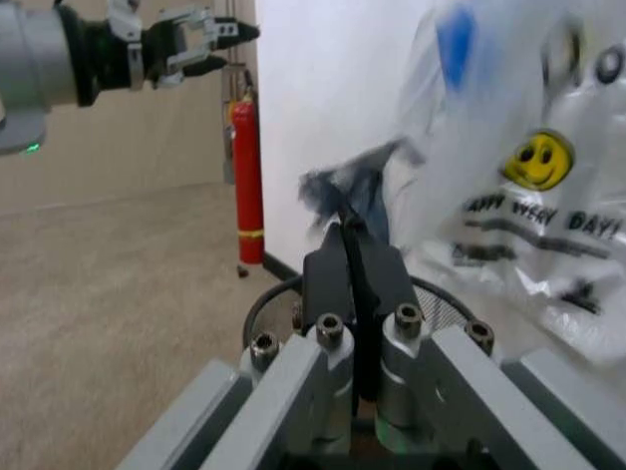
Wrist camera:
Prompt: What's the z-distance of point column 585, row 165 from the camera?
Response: Looks like 38.7 centimetres.

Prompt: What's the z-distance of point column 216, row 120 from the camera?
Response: Looks like 220.4 centimetres.

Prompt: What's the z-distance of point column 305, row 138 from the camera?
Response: Looks like 85.5 centimetres.

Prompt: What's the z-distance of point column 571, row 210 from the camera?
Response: Looks like 40.5 centimetres.

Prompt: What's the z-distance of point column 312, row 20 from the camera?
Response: Looks like 77.2 centimetres.

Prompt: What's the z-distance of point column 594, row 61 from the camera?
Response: Looks like 37.1 centimetres.

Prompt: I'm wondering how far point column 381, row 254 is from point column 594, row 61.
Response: Around 42.0 centimetres.

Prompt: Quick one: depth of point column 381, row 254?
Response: Roughly 12.0 centimetres.

